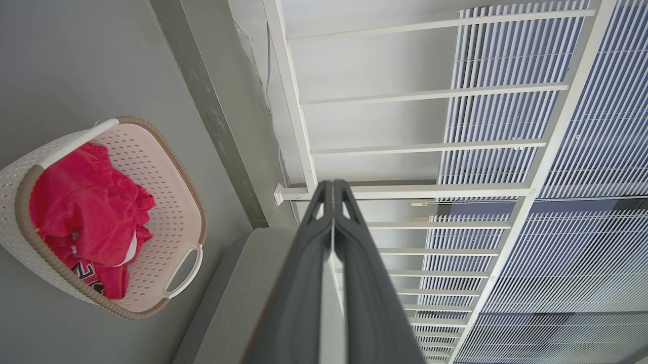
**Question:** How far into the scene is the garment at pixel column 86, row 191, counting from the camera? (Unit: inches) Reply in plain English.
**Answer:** In camera coordinates, the garment at pixel column 86, row 191 has a depth of 12.7 in.

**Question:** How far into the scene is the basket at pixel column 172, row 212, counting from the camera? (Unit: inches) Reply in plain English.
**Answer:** In camera coordinates, the basket at pixel column 172, row 212 has a depth of 19.5 in.

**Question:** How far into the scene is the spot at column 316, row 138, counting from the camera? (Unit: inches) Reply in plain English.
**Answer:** In camera coordinates, the spot at column 316, row 138 has a depth of 44.1 in.

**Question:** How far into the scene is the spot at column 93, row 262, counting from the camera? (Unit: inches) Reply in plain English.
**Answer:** In camera coordinates, the spot at column 93, row 262 has a depth of 14.4 in.

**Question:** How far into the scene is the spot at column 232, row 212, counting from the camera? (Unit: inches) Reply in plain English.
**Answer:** In camera coordinates, the spot at column 232, row 212 has a depth of 32.6 in.

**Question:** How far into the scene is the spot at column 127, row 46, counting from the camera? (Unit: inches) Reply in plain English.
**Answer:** In camera coordinates, the spot at column 127, row 46 has a depth of 18.9 in.

